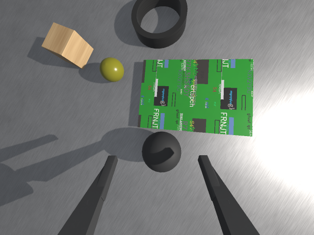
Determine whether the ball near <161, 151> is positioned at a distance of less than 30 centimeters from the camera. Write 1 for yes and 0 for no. 1
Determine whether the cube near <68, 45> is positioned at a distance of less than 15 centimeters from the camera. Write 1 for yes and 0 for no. 0
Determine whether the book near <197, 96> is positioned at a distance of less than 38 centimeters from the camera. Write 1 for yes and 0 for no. 1
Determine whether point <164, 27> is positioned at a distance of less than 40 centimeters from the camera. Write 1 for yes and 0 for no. 1
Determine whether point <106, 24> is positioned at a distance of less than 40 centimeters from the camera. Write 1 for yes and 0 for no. 1
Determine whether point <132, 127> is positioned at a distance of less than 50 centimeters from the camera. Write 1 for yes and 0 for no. 1
